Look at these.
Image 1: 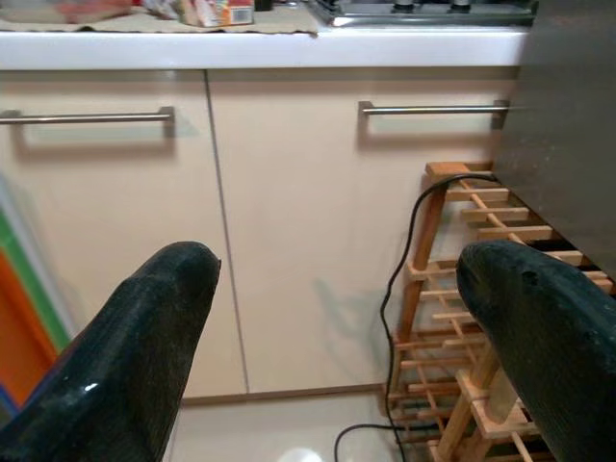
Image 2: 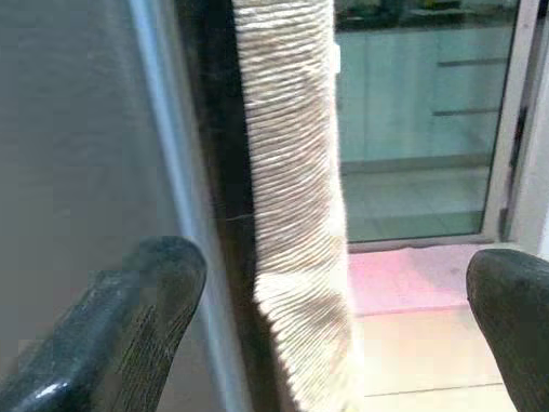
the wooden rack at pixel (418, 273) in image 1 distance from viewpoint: 588 millimeters.
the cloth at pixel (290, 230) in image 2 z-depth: 122 millimeters.
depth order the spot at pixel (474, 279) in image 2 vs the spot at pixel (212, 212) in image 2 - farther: The spot at pixel (212, 212) in image 2.
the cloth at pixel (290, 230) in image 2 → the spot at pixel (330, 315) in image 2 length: 35 millimeters.
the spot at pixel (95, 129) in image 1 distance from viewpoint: 462 millimeters.
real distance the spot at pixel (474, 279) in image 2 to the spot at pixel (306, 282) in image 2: 50 millimeters.
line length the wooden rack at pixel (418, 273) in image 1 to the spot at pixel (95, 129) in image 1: 478 millimeters.
